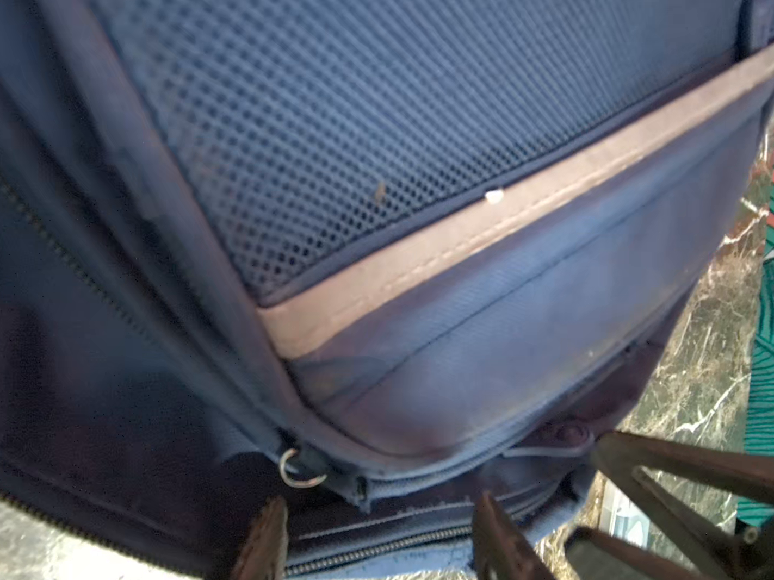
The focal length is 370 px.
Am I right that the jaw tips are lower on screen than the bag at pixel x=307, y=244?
yes
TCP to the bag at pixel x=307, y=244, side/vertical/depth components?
0.5 inches to the left, then 2.7 inches up, then 0.0 inches forward
